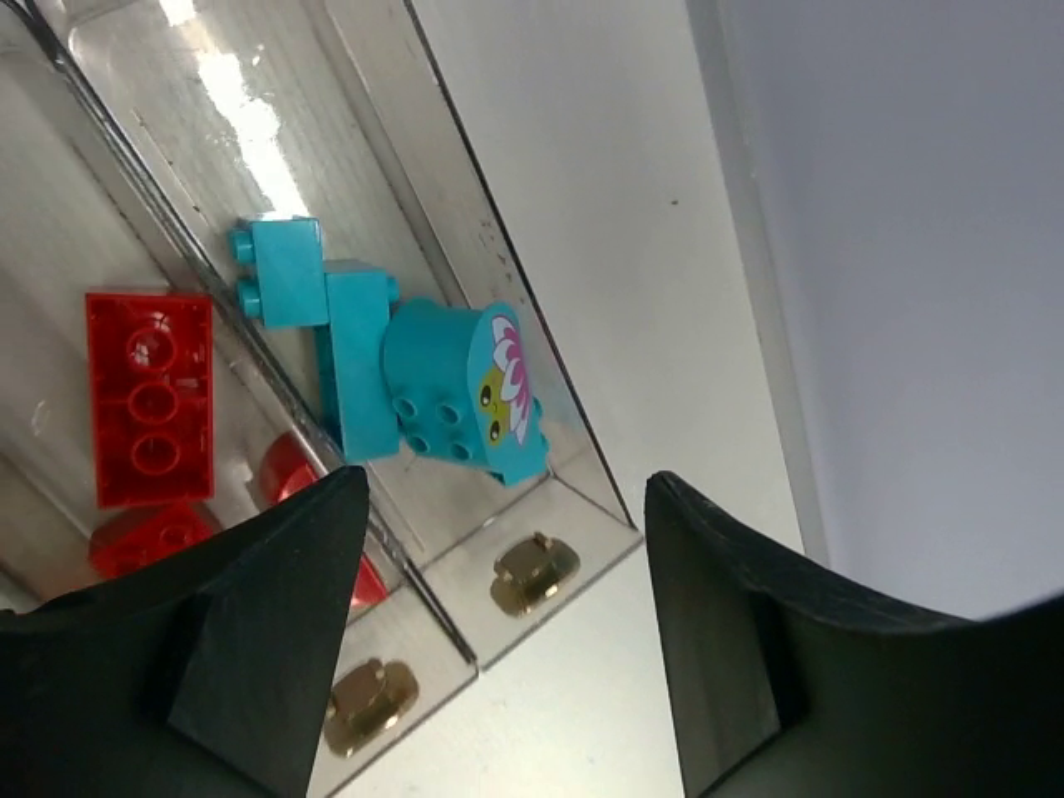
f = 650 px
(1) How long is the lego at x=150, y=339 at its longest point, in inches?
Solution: Approx. 2.5 inches.
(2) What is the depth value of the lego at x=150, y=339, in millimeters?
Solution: Approx. 186 millimeters.
